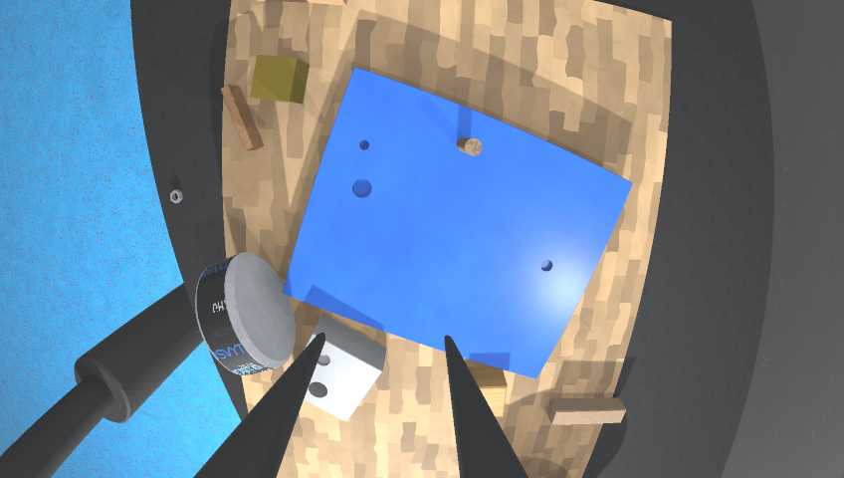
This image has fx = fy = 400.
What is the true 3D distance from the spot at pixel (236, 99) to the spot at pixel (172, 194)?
102 mm

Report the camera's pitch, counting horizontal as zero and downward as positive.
75°

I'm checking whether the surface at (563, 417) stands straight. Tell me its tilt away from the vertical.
90°

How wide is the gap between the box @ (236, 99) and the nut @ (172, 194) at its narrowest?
80 mm

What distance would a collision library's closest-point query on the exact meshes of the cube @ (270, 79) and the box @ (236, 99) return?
15 mm

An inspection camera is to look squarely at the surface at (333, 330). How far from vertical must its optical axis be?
90°

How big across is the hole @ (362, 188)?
13 mm

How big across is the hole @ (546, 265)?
9 mm

